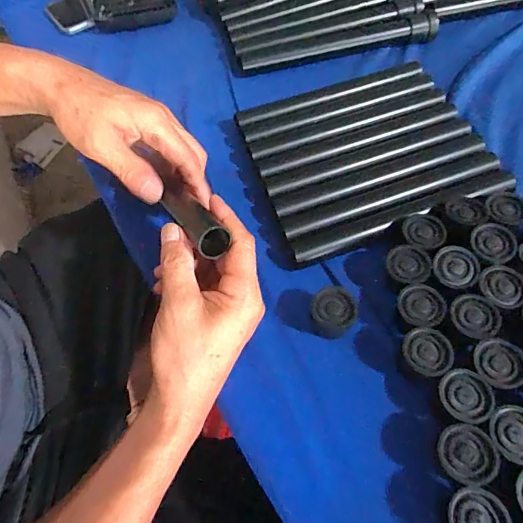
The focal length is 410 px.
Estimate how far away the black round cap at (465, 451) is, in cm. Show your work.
Opposite edges: (437, 454), (499, 454)
Physical size ≈ 3.9 cm
Size in pixels = 499 - 437 = 62 px
Distance = focal length × physical size / size in pixels = 410 × 3.9 / 62 = 25.8 cm
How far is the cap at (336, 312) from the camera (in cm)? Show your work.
Opposite edges: (333, 285), (333, 338)
Physical size ≈ 4.3 cm
Size in pixels = 338 - 285 = 53 px
Distance = focal length × physical size / size in pixels = 410 × 4.3 / 53 = 33.3 cm
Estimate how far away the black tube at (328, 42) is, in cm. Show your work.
Opposite edges: (240, 60), (438, 23)
Physical size ≈ 24.8 cm
Size in pixels = √((438 - 240)² + (60 - 23)²) = 201 px
Distance = focal length × physical size / size in pixels = 410 × 24.8 / 201 = 50.6 cm
